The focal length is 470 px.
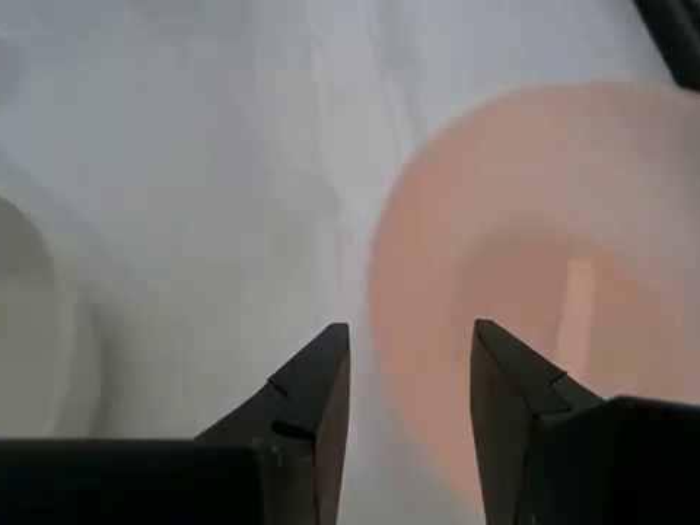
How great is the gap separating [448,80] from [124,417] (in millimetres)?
248

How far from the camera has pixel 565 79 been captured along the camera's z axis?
0.279m

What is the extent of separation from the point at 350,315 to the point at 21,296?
0.538 feet

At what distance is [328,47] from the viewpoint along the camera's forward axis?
29.9cm

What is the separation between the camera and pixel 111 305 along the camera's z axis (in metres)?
0.224

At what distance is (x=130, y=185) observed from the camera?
0.839 ft

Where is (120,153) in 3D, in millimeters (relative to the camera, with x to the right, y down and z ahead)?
(-133, -63, 267)

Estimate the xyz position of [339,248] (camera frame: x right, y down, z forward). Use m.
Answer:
(-0.006, -0.007, 0.233)

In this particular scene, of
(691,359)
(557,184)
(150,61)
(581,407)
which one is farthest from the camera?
(150,61)

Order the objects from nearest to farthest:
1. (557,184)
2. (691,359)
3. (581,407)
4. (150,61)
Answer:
(581,407), (691,359), (557,184), (150,61)

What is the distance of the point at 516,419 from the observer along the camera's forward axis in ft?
0.227

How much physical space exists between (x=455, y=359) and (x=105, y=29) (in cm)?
31.4

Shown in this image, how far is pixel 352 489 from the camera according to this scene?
7.25 inches

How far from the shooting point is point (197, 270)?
231mm

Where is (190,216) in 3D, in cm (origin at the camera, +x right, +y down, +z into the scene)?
(-8.4, -2.4, 24.5)

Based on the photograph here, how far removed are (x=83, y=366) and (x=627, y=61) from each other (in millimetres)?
334

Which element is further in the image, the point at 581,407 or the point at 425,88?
the point at 425,88

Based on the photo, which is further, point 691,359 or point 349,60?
point 349,60

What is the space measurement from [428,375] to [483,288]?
5.0 cm

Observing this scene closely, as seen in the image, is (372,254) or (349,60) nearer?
(372,254)

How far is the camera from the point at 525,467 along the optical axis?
0.213ft

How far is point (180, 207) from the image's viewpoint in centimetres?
24.8

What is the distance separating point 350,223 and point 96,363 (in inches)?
5.33
